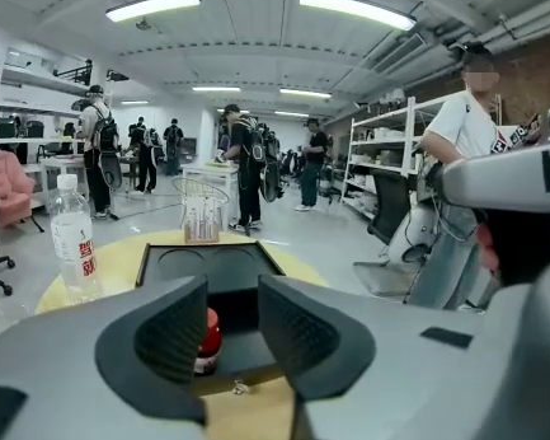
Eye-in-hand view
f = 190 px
Q1. From where this photo was taken, how far away is point (371, 33)? Round it.
A1. 1.8m

Q2. Range to point (372, 82)? Round it.
A2. 3.4m

Q3. How far is point (294, 116) from where the picture was taken? Round it.
A3. 4.4m

